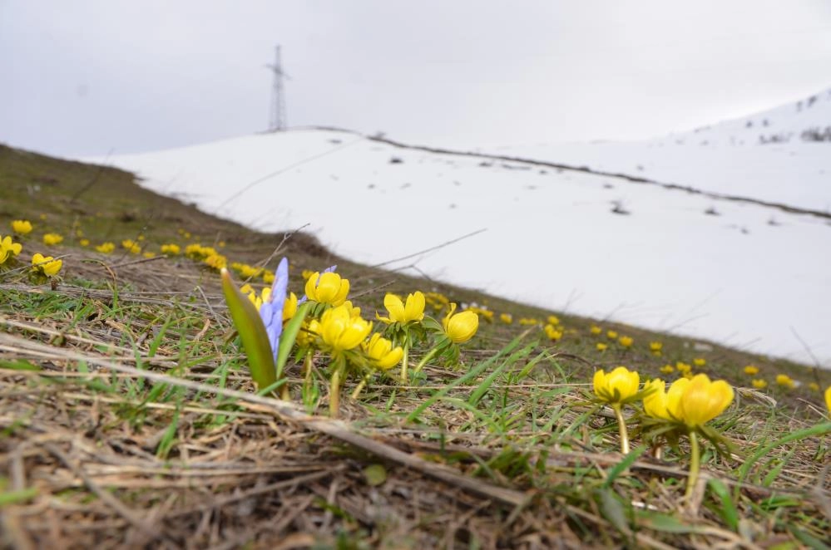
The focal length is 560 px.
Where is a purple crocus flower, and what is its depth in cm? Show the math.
Location: (275, 306)
Opposite edges: (274, 360), (284, 257)
Size in pixels = sqrt((284 - 274)^2 + (360 - 257)^2) = 103 px
Actual size: about 6.2 cm
Depth = focal length * actual size / size in pixels = 560 * 6.2 / 103 = 33.7 cm
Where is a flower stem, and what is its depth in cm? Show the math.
Location: (693, 464)
Opposite edges: (688, 501), (695, 433)
Size in pixels = sqrt((695 - 688)^2 + (501 - 433)^2) = 68 px
Actual size: about 3.5 cm
Depth = focal length * actual size / size in pixels = 560 * 3.5 / 68 = 28.8 cm
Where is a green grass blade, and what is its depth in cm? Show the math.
Location: (250, 333)
Opposite edges: (225, 269), (270, 385)
Size in pixels = sqrt((270 - 225)^2 + (385 - 269)^2) = 124 px
Actual size: about 6.7 cm
Depth = focal length * actual size / size in pixels = 560 * 6.7 / 124 = 30.3 cm
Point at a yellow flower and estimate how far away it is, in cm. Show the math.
Location: (698, 400)
Opposite edges: (666, 405), (733, 393)
Size in pixels = sqrt((733 - 666)^2 + (405 - 393)^2) = 68 px
Actual size: about 3.5 cm
Depth = focal length * actual size / size in pixels = 560 * 3.5 / 68 = 28.8 cm
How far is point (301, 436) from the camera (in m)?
0.289
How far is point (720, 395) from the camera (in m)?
0.286
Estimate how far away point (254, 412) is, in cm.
30.6
